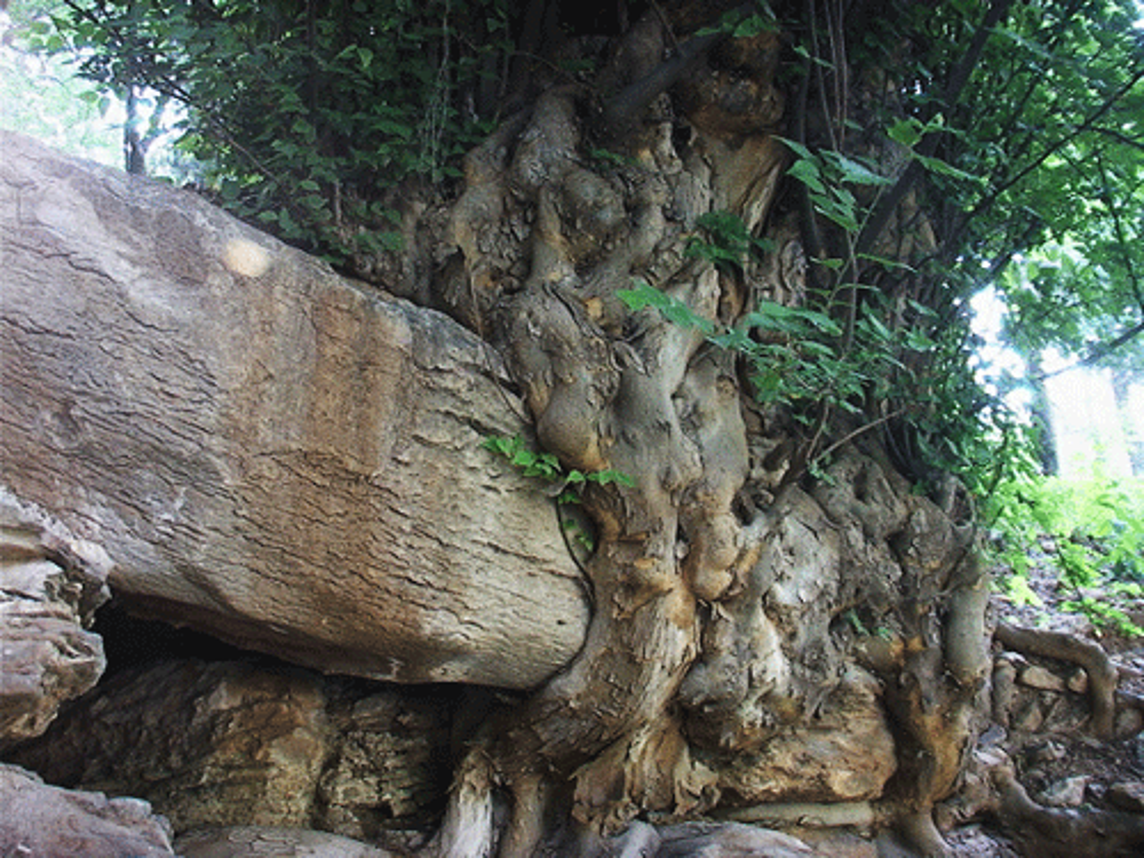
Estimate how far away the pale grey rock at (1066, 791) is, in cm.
443.0
